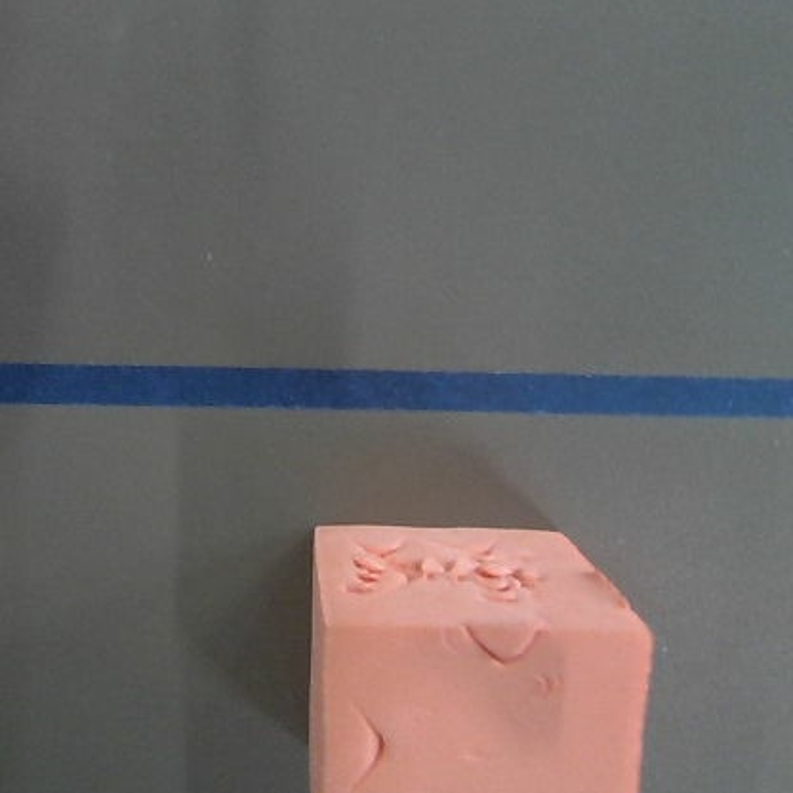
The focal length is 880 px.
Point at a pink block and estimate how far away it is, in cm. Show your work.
Location: (481, 660)
Edge pixels: (313, 673), (649, 673)
Size in pixels = 649 − 313 = 336 px
Real size ≈ 6.1 cm
Distance from the camera = focal length × real size / size in pixels = 880 × 6.1 / 336 = 16.0 cm
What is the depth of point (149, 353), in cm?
21.0
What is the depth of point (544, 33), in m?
0.204
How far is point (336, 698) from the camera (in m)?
0.159
